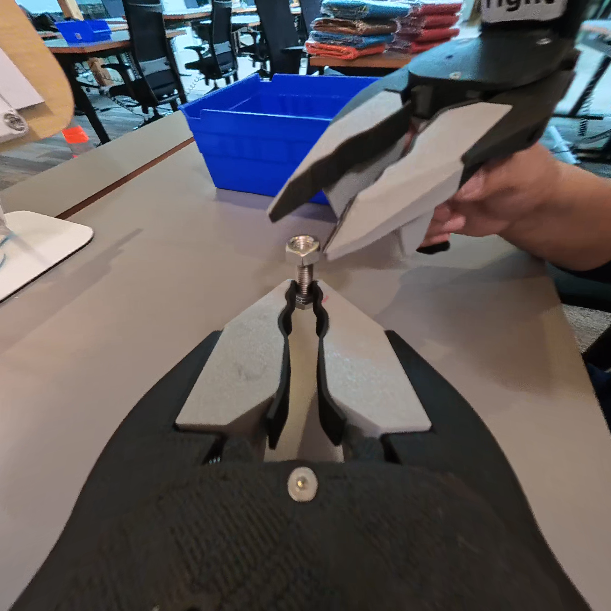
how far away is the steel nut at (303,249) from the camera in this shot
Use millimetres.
Roughly 124 mm from the viewpoint.
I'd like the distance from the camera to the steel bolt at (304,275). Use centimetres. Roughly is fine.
13 cm, roughly.
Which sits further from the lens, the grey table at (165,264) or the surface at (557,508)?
The grey table at (165,264) is more distant.
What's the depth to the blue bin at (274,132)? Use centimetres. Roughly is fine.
About 29 cm from the camera.
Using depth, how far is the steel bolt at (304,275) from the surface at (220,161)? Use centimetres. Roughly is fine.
Somewhere around 31 cm.
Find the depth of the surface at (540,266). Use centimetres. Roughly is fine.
Around 27 cm.
